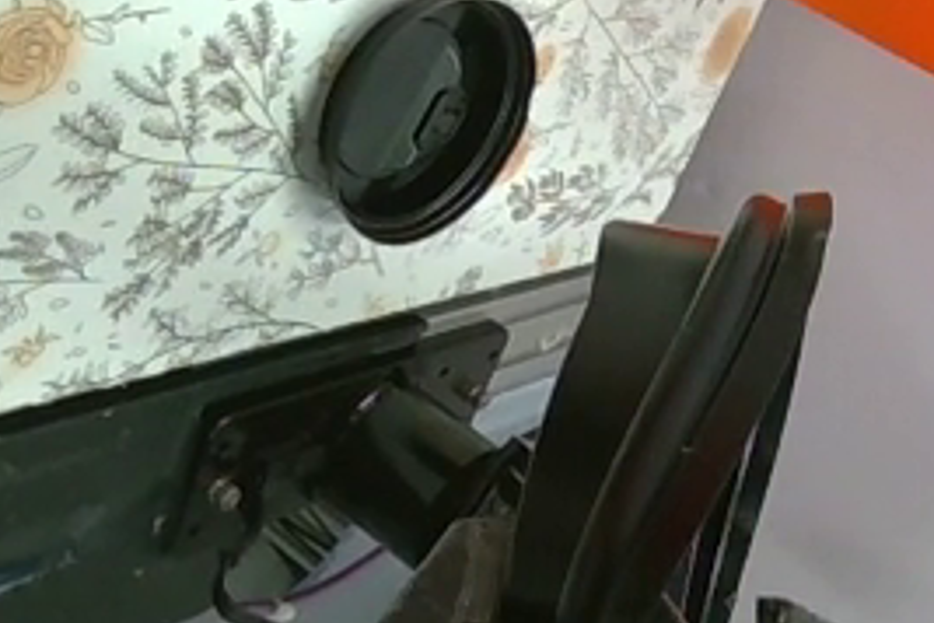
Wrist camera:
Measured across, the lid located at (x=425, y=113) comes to 0.089 m.
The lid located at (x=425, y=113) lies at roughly 0.479 m from the camera.
